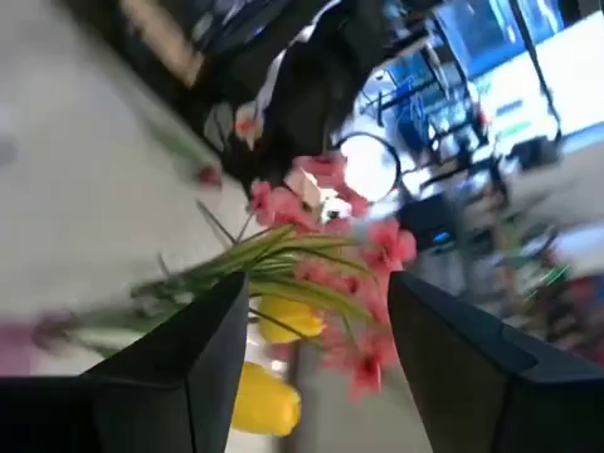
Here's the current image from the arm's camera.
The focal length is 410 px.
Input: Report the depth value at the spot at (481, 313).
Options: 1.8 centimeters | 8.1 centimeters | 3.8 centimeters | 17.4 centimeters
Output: 8.1 centimeters
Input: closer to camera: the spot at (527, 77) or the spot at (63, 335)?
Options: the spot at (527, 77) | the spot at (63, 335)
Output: the spot at (63, 335)
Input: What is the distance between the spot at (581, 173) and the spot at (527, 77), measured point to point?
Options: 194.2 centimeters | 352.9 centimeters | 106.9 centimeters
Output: 106.9 centimeters
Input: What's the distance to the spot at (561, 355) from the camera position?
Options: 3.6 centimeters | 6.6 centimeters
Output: 6.6 centimeters
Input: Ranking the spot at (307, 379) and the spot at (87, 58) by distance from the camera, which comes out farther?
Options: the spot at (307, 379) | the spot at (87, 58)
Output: the spot at (307, 379)
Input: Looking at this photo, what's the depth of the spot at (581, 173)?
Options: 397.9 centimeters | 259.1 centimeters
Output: 397.9 centimeters
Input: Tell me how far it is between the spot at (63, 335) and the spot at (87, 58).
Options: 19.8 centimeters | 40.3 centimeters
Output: 40.3 centimeters
